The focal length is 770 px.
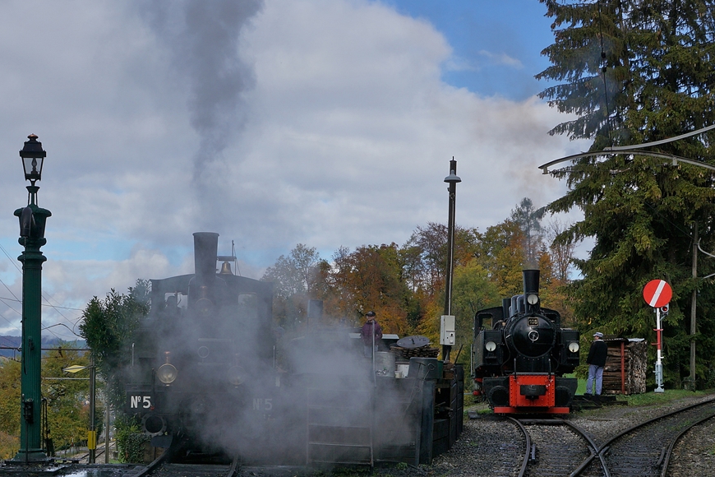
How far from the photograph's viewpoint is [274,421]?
11917 mm

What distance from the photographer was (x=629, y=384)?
24845 mm

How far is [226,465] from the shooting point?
10.9m

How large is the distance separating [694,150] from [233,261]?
67.3ft

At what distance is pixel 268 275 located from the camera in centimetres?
2324

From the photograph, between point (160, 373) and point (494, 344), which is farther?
point (494, 344)

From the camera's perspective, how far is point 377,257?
42811 millimetres

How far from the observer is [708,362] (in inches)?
1159

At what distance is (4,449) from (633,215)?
4392cm

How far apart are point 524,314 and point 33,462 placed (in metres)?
11.5

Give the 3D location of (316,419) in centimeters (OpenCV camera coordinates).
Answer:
(-57, 253, 1079)

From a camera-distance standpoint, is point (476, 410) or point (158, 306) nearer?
point (158, 306)

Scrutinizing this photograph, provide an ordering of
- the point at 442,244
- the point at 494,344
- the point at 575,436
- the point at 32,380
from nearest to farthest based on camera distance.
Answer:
the point at 32,380
the point at 575,436
the point at 494,344
the point at 442,244

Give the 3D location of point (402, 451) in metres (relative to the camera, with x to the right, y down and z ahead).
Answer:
(0.64, 3.05, 11.07)

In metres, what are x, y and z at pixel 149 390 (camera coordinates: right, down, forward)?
(-3.09, 2.25, 11.40)

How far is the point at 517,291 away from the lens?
4422cm

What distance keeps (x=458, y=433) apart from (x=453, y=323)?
4521mm

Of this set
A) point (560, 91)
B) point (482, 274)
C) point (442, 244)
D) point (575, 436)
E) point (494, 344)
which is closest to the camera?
point (575, 436)

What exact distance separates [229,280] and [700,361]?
74.7 ft

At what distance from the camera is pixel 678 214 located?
28.2 metres

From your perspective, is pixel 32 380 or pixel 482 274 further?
pixel 482 274

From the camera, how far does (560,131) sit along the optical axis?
93.2ft

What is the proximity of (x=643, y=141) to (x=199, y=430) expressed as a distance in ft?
68.3
